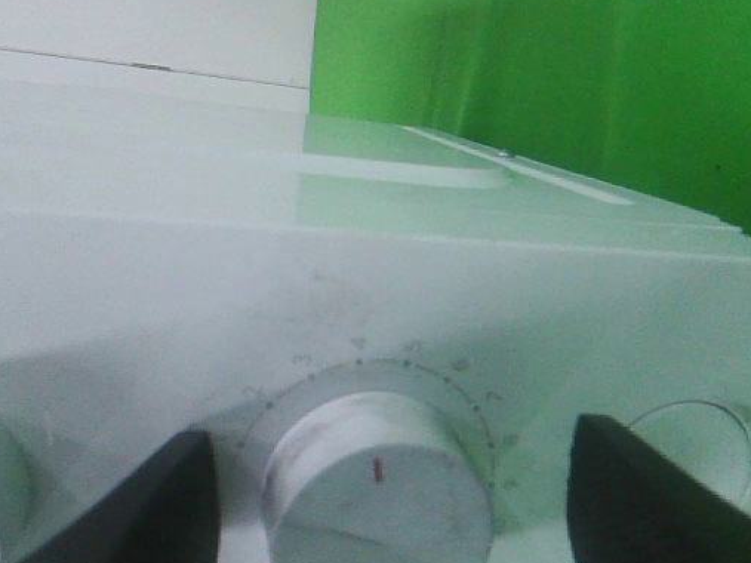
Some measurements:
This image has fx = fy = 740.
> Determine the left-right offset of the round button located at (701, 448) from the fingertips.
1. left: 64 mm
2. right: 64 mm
2. right: 64 mm
